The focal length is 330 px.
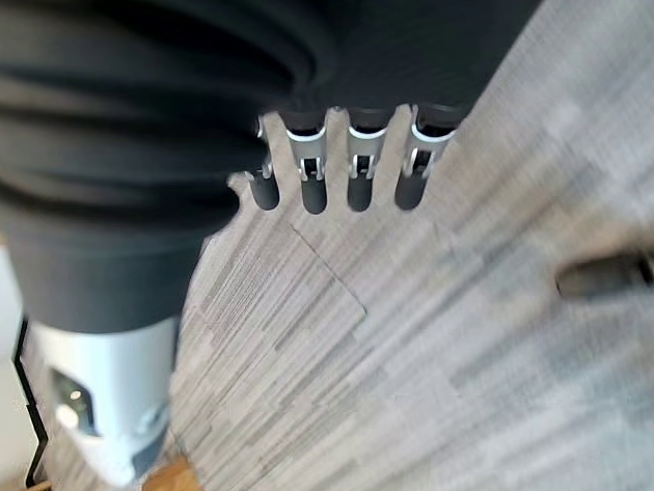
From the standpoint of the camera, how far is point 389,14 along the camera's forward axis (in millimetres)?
65

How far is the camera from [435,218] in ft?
2.033

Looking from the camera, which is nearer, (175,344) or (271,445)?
(175,344)

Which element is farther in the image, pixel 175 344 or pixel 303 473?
pixel 303 473

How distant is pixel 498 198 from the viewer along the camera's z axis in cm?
57.1

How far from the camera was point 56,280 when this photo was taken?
72mm

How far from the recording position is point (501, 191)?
1.862 ft

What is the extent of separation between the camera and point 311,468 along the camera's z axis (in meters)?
0.787

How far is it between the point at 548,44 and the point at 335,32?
625 millimetres

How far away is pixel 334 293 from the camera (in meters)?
0.727

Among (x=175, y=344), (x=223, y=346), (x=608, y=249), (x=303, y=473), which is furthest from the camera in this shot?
(x=223, y=346)

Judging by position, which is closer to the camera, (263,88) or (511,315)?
(263,88)

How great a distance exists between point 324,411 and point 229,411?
330 mm

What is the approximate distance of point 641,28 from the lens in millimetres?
471

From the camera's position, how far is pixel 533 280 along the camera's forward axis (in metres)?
0.554

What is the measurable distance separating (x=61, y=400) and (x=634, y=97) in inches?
27.02

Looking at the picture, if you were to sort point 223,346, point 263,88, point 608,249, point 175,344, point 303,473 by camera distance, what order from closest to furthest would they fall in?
point 263,88
point 175,344
point 608,249
point 303,473
point 223,346

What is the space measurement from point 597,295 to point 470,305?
177mm

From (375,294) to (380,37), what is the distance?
2.077 feet

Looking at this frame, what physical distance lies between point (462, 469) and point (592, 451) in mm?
213

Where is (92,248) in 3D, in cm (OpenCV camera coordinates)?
(-4.3, 0.1, 5.8)

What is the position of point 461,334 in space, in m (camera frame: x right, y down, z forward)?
(0.246, 0.164, 0.607)

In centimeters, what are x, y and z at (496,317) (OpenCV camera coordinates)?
(29.4, 12.5, 58.0)
